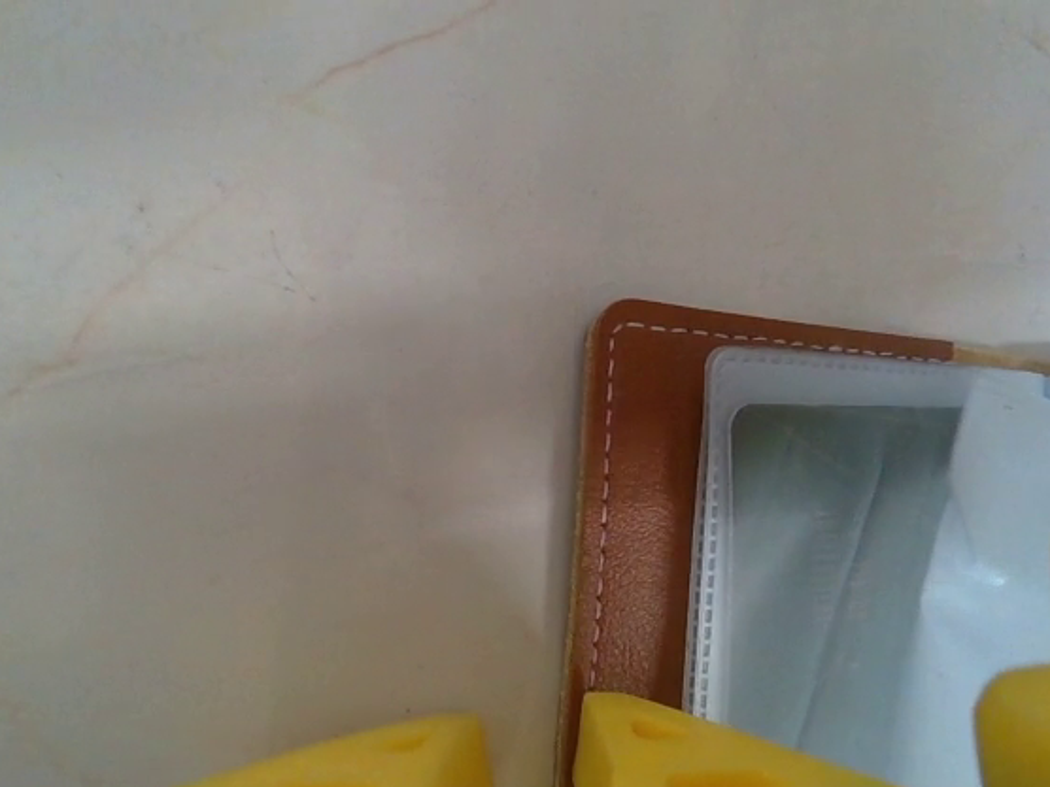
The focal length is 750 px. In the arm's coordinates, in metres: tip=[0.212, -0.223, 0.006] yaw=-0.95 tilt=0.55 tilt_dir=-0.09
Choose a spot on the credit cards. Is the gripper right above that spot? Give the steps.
Credit cards: pixel (829, 548)
Spot straight below the gripper: (521, 728)
Offset right in the picture ≈ 0.040 m
Offset up in the picture ≈ 0.022 m
Picture right, in the arm's axes = (cos(yaw), sin(yaw)) = (cos(-0.95), sin(-0.95)) = (0.582, -0.813)
Picture up, in the arm's axes = (-sin(yaw), cos(yaw)) = (0.813, 0.582)
Move = offset right × picture right + offset up × picture up = 0.040 × (0.582, -0.813) + 0.022 × (0.813, 0.582) = (0.041, -0.020) m
Target = tip + move = (0.212, -0.223) + (0.041, -0.020) = (0.253, -0.243) m
Length of the move = √(0.041² + (-0.020)²) = 0.046 m
Lined up (within 0.02 m)? 0.046 ≥ 0.02, so no
